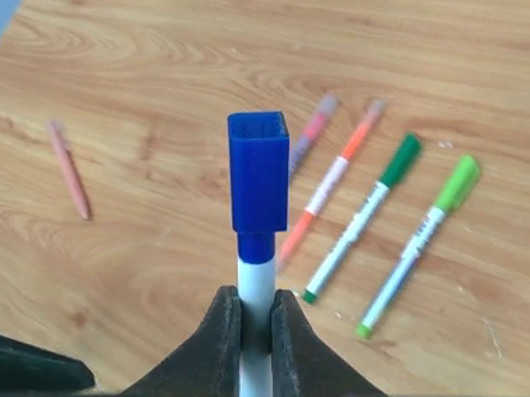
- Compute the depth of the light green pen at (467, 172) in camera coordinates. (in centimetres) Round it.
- 36 cm
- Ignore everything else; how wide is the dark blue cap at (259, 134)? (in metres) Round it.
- 0.01 m
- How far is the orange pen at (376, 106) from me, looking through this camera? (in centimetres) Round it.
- 42 cm
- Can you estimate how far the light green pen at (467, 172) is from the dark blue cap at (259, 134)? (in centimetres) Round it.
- 29 cm
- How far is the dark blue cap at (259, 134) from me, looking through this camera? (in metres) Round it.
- 0.11 m
